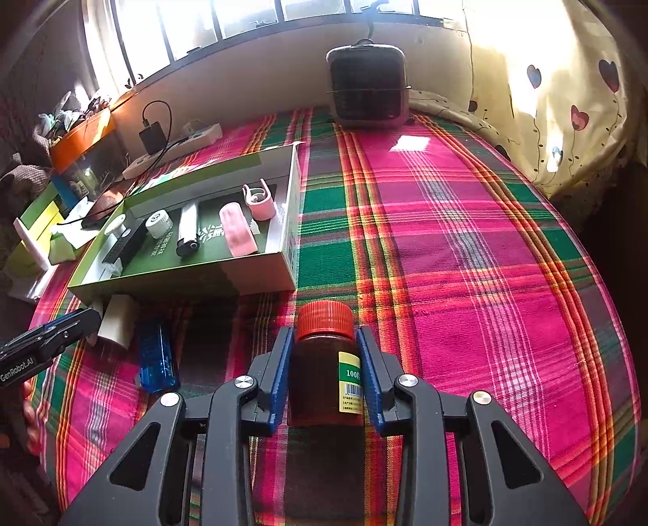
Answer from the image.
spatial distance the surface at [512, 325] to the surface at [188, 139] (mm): 565
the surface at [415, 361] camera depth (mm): 116
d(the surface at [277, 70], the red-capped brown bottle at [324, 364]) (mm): 560
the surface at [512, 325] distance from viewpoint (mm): 114
